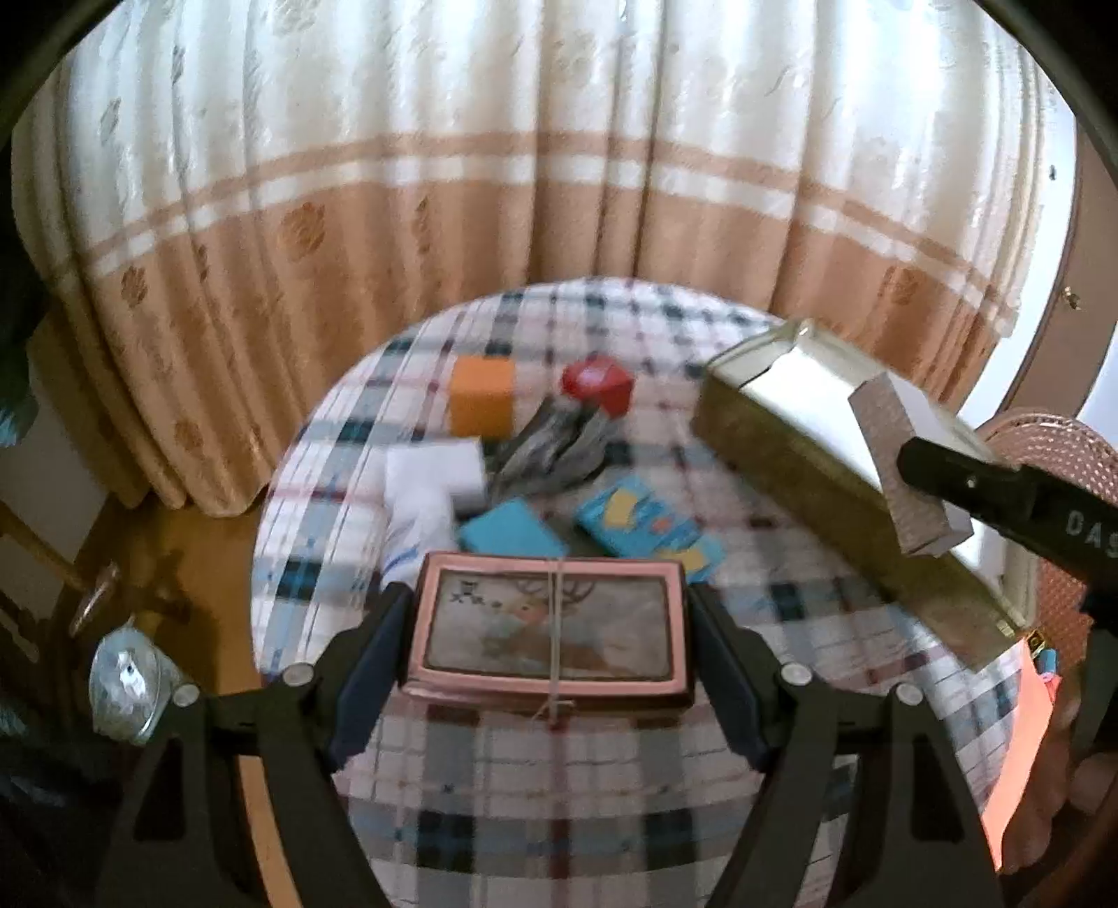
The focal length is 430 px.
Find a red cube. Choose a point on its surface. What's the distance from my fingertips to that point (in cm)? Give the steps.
Where the fingertips would meet: pixel (546, 589), depth ~ 13.1 cm
Red cube: pixel (597, 383), depth ~ 26.6 cm
Ahead = object depth - fingertip depth = 26.6 - 13.1 = 13.5 cm
Right of the fingertips ~ 3.3 cm
Down from the fingertips ~ -9.5 cm
Straight-line distance = sqrt(ahead**2 + right**2 + down**2) = sqrt(13.5**2 + 3.3**2 + (-9.5)**2) = 16.8 cm
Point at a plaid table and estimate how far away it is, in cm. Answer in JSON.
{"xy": [559, 803], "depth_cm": 12.4}
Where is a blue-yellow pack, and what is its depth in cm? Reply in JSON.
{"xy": [643, 531], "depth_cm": 18.8}
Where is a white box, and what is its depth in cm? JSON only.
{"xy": [885, 429], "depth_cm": 13.7}
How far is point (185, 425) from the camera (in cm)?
64.7
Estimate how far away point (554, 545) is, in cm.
18.0
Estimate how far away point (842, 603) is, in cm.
19.4
